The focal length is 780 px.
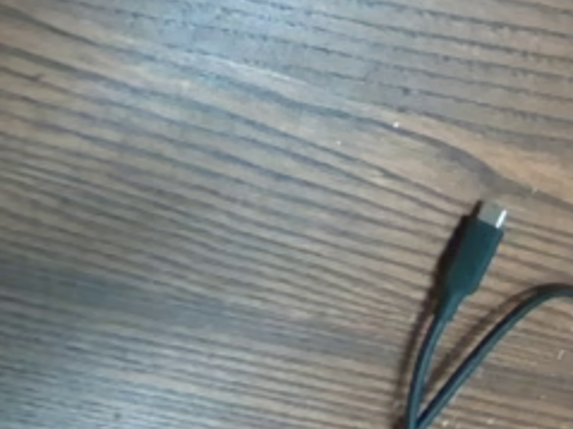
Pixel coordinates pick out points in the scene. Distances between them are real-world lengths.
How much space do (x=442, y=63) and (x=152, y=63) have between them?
9.1cm

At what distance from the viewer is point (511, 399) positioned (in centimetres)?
28.2

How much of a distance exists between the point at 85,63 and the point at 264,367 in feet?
0.36

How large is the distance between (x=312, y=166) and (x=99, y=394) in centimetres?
9.6

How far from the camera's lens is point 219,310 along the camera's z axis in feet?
0.81

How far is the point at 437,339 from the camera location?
26.7 centimetres

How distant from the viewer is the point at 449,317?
26.5 centimetres

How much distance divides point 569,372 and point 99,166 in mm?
179

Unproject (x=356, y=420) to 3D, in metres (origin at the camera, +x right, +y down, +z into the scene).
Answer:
(0.023, 0.068, 0.268)

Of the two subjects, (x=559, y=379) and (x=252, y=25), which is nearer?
(x=252, y=25)

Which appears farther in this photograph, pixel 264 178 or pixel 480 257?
pixel 480 257

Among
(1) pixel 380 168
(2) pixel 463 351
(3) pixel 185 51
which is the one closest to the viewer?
(3) pixel 185 51

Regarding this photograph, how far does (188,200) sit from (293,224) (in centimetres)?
3.4

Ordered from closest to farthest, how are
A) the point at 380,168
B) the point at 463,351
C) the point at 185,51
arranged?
the point at 185,51
the point at 380,168
the point at 463,351

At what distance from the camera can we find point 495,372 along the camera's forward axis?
0.912ft

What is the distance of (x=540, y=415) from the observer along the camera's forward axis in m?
0.29

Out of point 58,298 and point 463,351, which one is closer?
point 58,298

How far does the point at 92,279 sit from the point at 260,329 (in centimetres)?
5.6

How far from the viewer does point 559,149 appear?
26.5cm

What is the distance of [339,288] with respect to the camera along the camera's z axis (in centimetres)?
25.5

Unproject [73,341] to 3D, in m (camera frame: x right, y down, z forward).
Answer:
(-0.065, 0.038, 0.236)

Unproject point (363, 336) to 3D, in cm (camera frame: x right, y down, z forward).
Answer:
(2.4, 4.0, 26.2)

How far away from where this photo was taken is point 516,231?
26.8cm
